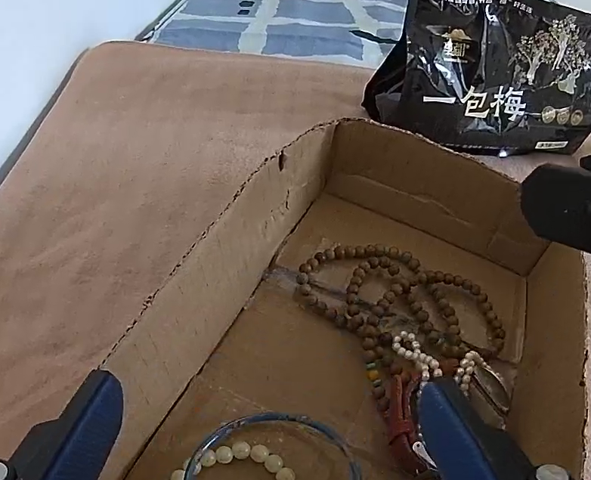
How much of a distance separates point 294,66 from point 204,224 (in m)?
0.244

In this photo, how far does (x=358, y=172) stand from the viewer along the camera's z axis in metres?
0.304

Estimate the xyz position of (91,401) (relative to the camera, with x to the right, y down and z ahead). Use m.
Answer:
(-0.046, 0.037, 0.094)

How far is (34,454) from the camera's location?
0.074 meters

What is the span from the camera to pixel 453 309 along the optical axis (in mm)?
250

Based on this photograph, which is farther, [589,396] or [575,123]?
[575,123]

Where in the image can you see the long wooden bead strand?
[386,295]

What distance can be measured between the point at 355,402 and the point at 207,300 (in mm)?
85

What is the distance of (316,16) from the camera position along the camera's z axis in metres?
0.656

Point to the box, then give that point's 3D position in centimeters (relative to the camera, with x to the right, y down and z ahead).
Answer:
(190,264), at (-4.4, 1.0, 19.0)

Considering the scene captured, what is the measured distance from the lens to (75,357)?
21.5 cm

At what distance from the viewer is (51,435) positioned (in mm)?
80

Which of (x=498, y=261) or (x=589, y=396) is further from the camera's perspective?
(x=498, y=261)

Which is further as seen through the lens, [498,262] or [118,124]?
[118,124]

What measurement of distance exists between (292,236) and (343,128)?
0.075 meters

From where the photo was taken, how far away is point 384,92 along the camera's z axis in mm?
378

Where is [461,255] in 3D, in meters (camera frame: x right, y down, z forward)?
(0.109, 0.010, 0.293)

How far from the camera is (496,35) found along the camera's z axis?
32.8 centimetres

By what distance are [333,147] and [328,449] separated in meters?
0.184
